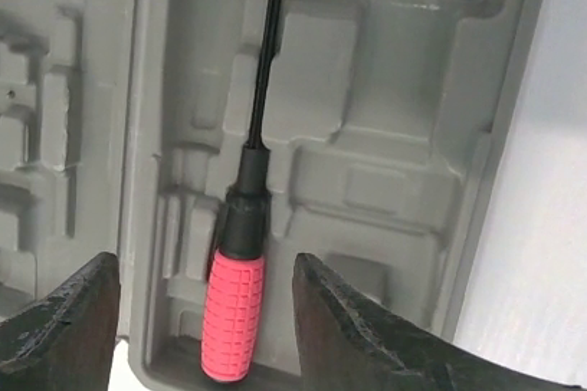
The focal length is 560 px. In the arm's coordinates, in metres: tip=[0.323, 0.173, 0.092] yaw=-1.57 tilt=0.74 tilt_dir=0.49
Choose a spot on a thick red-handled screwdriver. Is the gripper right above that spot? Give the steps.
Thick red-handled screwdriver: at (238, 269)
Spot straight below the gripper: (278, 202)
Offset right in the image ≈ -0.012 m
Offset up in the image ≈ -0.025 m
Image right, in the arm's axes = (cos(yaw), sin(yaw)) = (cos(-1.57), sin(-1.57)) = (0.001, -1.000)
Image up, in the arm's axes = (-sin(yaw), cos(yaw)) = (1.000, 0.001)
Move = offset right × image right + offset up × image up = -0.012 × (0.001, -1.000) + (-0.025) × (1.000, 0.001) = (-0.025, 0.012) m
Goal = tip + move = (0.323, 0.173) + (-0.025, 0.012) = (0.298, 0.185) m
Distance to move = √((-0.025)² + 0.012²) = 0.028 m
Lined up (within 0.02 m)? 0.028 ≥ 0.02, so no
